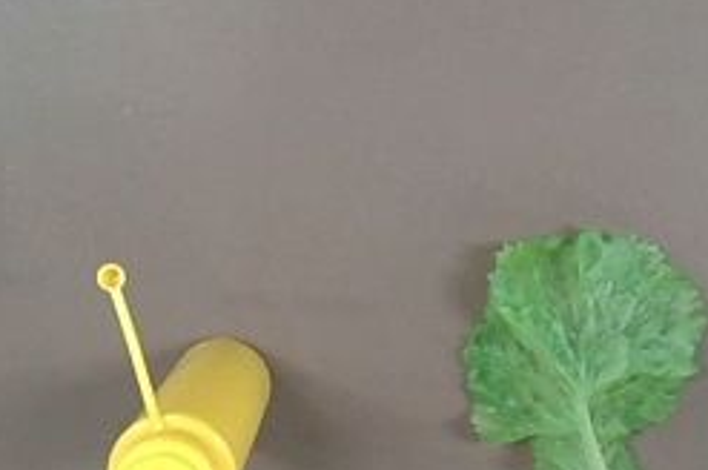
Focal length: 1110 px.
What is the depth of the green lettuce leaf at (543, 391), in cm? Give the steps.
Real span ≈ 10.0 cm
Edges: (468, 376), (665, 416)
Apparent span = sqrt((665 - 468)^2 + (416 - 376)^2) = 201 px
Distance = focal length * real span / apparent span = 1110 * 10.0 / 201 = 55.2 cm
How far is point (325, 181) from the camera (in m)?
0.536
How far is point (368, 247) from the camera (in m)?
0.541
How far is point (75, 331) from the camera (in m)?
0.545
